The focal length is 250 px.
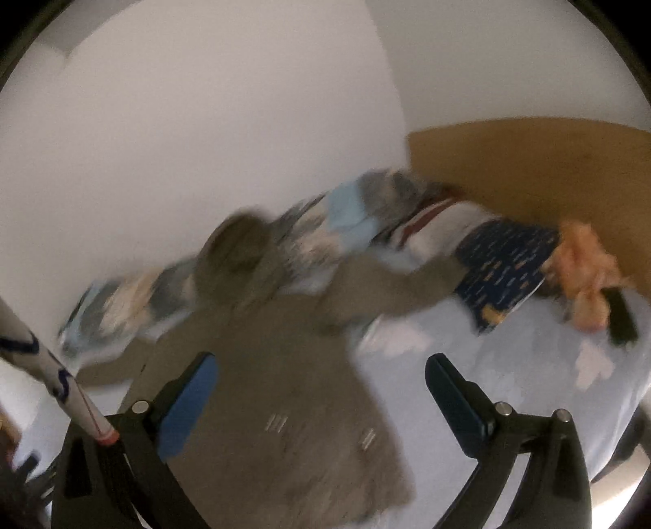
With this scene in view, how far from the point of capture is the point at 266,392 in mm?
383

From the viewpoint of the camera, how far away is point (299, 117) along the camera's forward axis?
3.371ft

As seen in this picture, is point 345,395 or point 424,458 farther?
point 345,395

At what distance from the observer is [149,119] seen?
0.849 meters

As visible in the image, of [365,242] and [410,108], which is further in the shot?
[410,108]

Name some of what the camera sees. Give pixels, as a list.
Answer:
- headboard (529, 171)

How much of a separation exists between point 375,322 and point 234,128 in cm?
108.3

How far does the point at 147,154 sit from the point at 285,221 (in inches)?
33.94

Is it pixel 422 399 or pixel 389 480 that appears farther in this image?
pixel 422 399

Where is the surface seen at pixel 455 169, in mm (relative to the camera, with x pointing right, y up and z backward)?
(563, 467, -870)

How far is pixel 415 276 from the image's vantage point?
615 mm

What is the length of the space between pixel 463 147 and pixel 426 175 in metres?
0.326

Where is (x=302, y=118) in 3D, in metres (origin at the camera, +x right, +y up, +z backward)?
(-0.092, 0.784, -1.033)

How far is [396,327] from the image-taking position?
1.630 feet

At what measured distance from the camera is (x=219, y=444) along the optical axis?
0.959ft

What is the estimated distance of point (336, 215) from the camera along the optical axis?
0.819 m

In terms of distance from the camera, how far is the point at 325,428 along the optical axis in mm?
296

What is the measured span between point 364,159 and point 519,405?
48.56 inches
